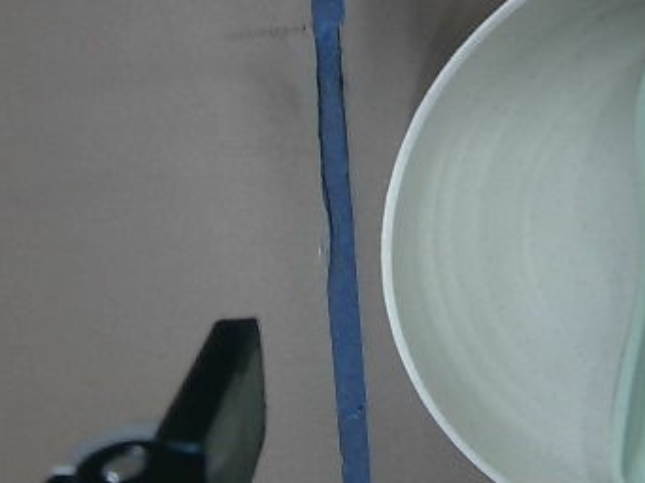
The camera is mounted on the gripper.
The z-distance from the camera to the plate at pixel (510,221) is 27.9 centimeters.
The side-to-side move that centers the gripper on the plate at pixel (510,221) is 0.9 centimeters right.
